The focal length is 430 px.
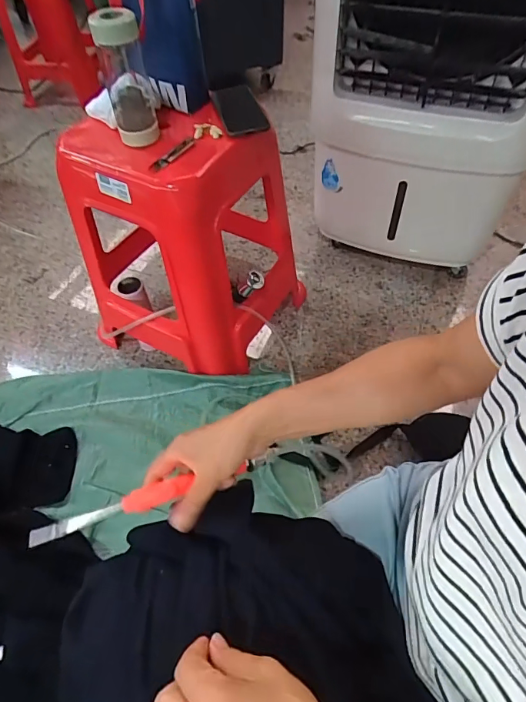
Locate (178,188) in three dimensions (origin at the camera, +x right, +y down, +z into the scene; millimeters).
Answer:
(-133, -254, 677)

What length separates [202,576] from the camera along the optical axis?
393 mm

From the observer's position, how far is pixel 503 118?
80.8 centimetres

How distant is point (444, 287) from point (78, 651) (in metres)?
1.11

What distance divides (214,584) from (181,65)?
30.22 inches

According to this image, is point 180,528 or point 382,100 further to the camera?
point 382,100

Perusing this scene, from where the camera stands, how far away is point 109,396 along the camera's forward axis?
999 millimetres

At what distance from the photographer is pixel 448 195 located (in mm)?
956

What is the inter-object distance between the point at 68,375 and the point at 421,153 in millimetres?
906

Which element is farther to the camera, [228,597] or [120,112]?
[120,112]

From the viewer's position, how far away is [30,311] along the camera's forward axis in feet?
3.79

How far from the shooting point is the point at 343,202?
1061 millimetres

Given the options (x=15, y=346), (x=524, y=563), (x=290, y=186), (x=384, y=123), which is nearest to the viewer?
(x=524, y=563)

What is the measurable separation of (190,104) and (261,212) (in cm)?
56.9

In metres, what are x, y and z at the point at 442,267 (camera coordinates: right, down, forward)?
(0.484, -0.225, 1.171)

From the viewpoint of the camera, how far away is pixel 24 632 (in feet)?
2.18

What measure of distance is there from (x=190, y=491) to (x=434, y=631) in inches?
9.13

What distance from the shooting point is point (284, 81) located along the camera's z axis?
1.74 metres

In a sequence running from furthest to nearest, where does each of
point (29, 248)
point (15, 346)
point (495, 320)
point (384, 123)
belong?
point (29, 248) > point (15, 346) > point (384, 123) > point (495, 320)

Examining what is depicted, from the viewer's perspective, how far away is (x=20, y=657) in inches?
25.74

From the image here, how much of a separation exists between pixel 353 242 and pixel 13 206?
107.2cm

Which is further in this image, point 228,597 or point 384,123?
point 384,123

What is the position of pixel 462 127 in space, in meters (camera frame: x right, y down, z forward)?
(0.375, -0.420, 0.817)
